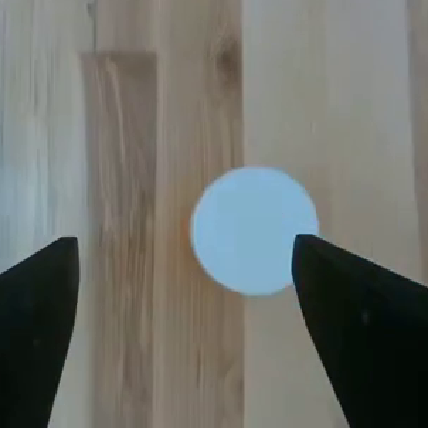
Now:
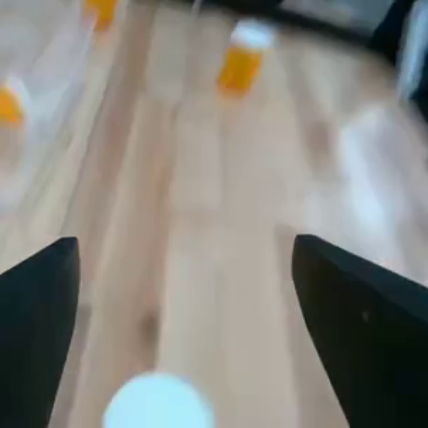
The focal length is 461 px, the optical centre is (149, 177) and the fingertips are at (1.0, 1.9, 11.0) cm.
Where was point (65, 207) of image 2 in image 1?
out of view
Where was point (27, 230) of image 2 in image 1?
out of view
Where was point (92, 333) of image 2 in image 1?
[162, 86]
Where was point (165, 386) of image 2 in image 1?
[260, 177]
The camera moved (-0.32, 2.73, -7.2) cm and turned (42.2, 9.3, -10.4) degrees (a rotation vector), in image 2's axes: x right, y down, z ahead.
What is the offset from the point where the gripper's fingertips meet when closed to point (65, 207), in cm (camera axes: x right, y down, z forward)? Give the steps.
In image 1: out of view, so can't triangulate
Depth ≈ 34.4 cm
Right of the camera = (x - centre x) * depth / focal length = (65 - 149) * 34.4 / 461 = -6.3 cm
Down from the camera = (y - centre y) * depth / focal length = (207 - 177) * 34.4 / 461 = 2.2 cm
From the fingertips = (right, down, depth) - fingertips = (-6.3, 2.2, 34.4) - (1.0, 1.9, 11.0) = (-7.3, 0.3, 23.4) cm
Would the fingertips close on that exact spot? no
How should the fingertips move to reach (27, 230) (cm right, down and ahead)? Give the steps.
In image 1: out of view, so can't triangulate
Depth ≈ 32.0 cm
Right of the camera = (x - centre x) * depth / focal length = (27 - 149) * 32.0 / 461 = -8.5 cm
Down from the camera = (y - centre y) * depth / focal length = (230 - 177) * 32.0 / 461 = 3.7 cm
From the fingertips = (right, down, depth) - fingertips = (-8.5, 3.7, 32.0) - (1.0, 1.9, 11.0) = (-9.5, 1.8, 21.0) cm
Would the fingertips close on that exact spot? no
